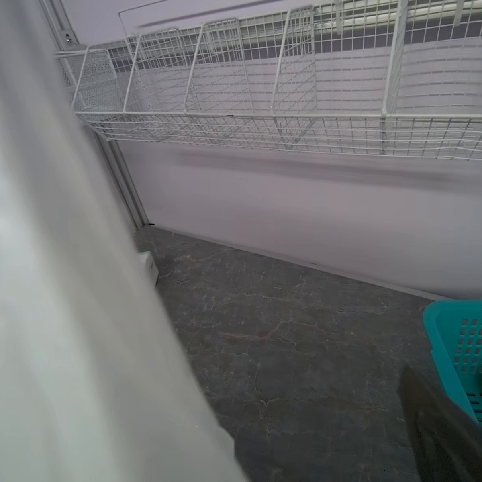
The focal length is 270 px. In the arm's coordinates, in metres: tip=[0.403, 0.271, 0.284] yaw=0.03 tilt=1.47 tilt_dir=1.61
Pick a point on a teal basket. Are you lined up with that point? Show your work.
Teal basket: pixel (478, 333)
Going straight down, the gripper lands: below the image
Offset right in the image ≈ 0.221 m
Offset up in the image ≈ 0.155 m
Image right, in the arm's axes = (cos(yaw), sin(yaw)) = (cos(0.03), sin(0.03)) = (1.000, 0.030)
Image up, in the arm's axes = (-sin(yaw), cos(yaw)) = (-0.030, 1.000)
Move = offset right × image right + offset up × image up = 0.221 × (1.000, 0.030) + 0.155 × (-0.030, 1.000) = (0.216, 0.162) m
Goal = tip + move = (0.403, 0.271) + (0.216, 0.162) = (0.619, 0.433) m
Length of the move = √(0.216² + 0.162²) = 0.270 m
Lined up (within 0.02 m)? 0.270 ≥ 0.02, so no
